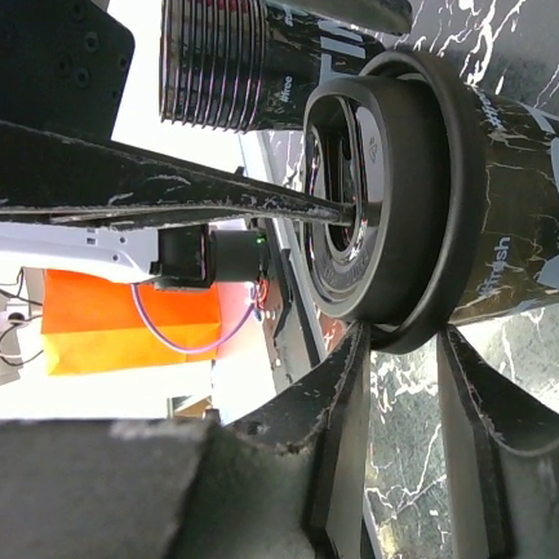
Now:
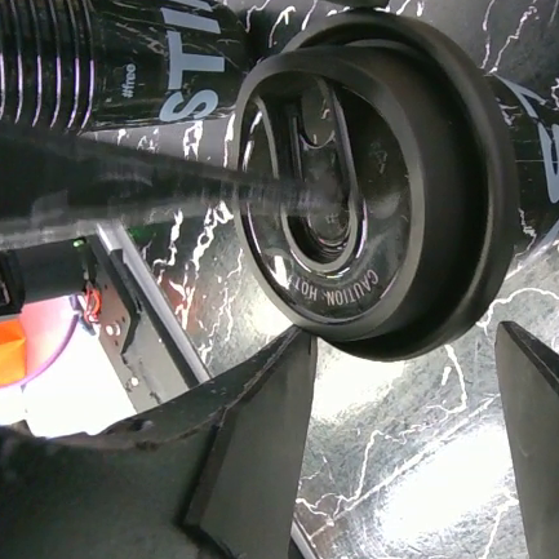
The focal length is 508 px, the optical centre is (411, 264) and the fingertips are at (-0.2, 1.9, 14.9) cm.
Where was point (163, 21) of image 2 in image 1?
[319, 46]
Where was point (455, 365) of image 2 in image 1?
[509, 361]
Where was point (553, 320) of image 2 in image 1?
out of view
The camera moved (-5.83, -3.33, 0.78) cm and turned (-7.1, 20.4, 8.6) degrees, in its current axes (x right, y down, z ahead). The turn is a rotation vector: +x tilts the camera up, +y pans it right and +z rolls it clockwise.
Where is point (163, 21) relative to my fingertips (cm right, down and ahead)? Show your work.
Same point in image 1: (319, 46)
Lens distortion: small
Without the rotation = (319, 46) rotated by (7.1, -20.4, -8.6) degrees = (47, -42)
Shift in x = 47 − 163 = -116 px
Pixels from centre = 47 − 411 = -364 px
Depth = (focal length × move right − pixels from centre × move ahead) ÷ shift = (508 × (-5.83) − (-364) × 0.78) ÷ (-116) = (-2961.64 − (-283.92)) ÷ (-116) = -2677.72 ÷ (-116) = 23.1 cm
Right of the camera ≈ -11.5 cm
Down from the camera ≈ -11.2 cm
Offset = (right, down, depth) − fingertips = (-11.5, -11.2, 23.1) − (-0.2, 1.9, 14.9) = (-11.3, -13.1, 8.2) cm
Is that point where the fingertips would close? no
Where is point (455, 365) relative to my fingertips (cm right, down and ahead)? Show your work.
Same point in image 1: (509, 361)
Lens distortion: small
Without the rotation = (509, 361) rotated by (7.1, -20.4, -8.6) degrees = (335, 294)
Shift in x = 335 − 455 = -120 px
Pixels from centre = 335 − 411 = -76 px
Depth = (focal length × move right − pixels from centre × move ahead) ÷ shift = (508 × (-5.83) − (-76) × 0.78) ÷ (-120) = (-2961.64 − (-59.28)) ÷ (-120) = -2902.36 ÷ (-120) = 24.2 cm
Right of the camera = (x − centre x) × depth ÷ focal length = (455 − 411) × 24.2 ÷ 508 = 2.1 cm
Down from the camera = (y − centre y) × depth ÷ focal length = (365 − 264) × 24.2 ÷ 508 = 4.8 cm
Offset = (right, down, depth) − fingertips = (2.1, 4.8, 24.2) − (-0.2, 1.9, 14.9) = (2.3, 2.9, 9.3) cm
Is that point where the fingertips would close? no
